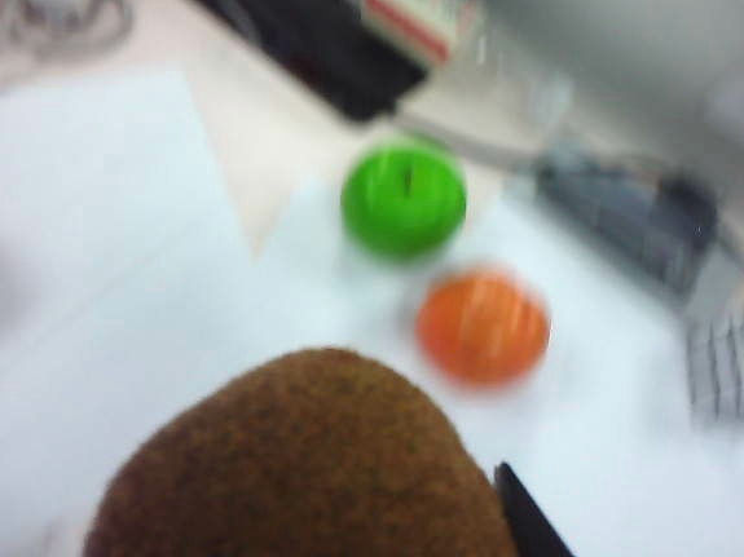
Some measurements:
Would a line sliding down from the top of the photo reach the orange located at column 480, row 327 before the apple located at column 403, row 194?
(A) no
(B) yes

(A) no

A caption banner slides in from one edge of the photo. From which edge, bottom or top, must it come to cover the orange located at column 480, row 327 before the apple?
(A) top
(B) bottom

(B) bottom

